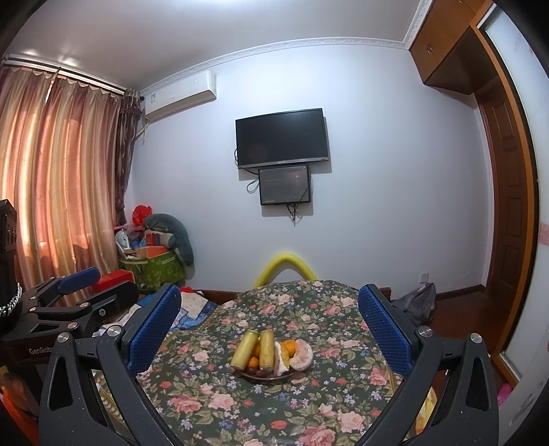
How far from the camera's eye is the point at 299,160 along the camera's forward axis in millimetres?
1551

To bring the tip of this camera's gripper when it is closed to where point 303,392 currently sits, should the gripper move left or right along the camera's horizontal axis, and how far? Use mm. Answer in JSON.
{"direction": "right", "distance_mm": 73}

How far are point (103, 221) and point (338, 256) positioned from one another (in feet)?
6.962

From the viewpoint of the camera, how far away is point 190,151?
183.7 centimetres

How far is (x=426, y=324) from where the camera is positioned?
1.134 m

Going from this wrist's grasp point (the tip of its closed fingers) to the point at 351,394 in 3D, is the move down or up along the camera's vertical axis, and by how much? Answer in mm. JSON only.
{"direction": "down", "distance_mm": 318}

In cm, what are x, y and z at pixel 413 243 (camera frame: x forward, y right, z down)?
(148.2, 122.1, 13.1)

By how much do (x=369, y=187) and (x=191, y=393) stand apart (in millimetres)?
1670

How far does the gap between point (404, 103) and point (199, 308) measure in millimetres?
2227

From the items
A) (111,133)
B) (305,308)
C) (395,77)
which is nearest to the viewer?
(305,308)

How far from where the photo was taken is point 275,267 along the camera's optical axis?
174.9cm

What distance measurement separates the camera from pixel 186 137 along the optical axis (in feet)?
6.006

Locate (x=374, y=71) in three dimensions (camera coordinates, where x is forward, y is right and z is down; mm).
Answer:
(1342, 951, -1396)

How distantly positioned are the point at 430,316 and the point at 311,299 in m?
1.186

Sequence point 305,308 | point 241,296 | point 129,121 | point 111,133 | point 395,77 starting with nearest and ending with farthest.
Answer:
point 305,308 < point 241,296 < point 395,77 < point 111,133 < point 129,121

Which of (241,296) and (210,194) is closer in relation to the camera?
(241,296)

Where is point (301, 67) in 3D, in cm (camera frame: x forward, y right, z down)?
(149.4, 29.6, -144.4)

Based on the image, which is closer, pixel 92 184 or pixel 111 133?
pixel 92 184

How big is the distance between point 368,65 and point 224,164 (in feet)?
5.368

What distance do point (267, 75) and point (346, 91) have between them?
0.725 m

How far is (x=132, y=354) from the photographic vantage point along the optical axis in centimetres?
6.4

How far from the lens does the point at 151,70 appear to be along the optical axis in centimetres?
153.2

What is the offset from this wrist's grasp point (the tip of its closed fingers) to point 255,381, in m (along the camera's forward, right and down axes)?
(0.270, -0.032, 0.321)

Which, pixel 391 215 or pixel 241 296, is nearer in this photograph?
pixel 241 296

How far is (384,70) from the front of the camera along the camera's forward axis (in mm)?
1315

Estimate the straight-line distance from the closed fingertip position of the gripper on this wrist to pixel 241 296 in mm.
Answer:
870

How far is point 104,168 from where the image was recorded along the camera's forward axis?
157.2 centimetres
